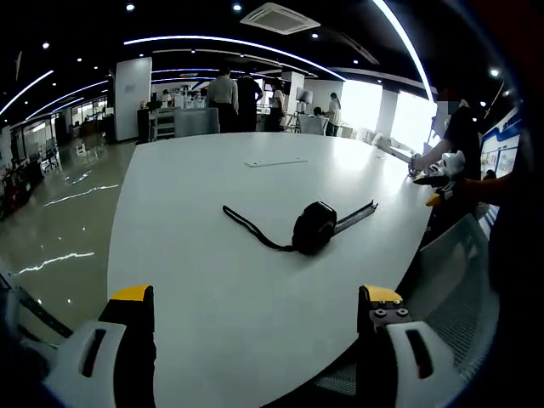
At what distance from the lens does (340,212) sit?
45.9 cm

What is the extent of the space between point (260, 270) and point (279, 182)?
1.126 feet

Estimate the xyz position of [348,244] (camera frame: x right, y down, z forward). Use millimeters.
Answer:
(181, 85, 351)

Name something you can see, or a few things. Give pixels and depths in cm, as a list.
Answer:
- tape measure (315,226): 30.1 cm

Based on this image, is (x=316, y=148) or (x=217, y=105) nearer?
(x=316, y=148)

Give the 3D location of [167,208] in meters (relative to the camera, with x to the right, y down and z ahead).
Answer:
(-0.235, 0.008, 0.380)

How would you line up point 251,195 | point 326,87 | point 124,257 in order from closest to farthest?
1. point 124,257
2. point 251,195
3. point 326,87

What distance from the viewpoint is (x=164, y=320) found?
0.575 ft

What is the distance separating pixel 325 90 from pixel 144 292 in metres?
7.844

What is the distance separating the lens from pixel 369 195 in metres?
0.576

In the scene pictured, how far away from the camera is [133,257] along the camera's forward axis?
0.811 ft

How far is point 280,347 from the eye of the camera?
0.570 ft

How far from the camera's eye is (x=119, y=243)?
0.866 ft

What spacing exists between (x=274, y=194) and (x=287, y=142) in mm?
715

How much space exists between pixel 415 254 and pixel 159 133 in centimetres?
326.2

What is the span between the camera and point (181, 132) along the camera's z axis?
159.8 centimetres

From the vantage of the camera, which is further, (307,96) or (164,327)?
(307,96)

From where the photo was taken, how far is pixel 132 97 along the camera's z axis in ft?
10.569
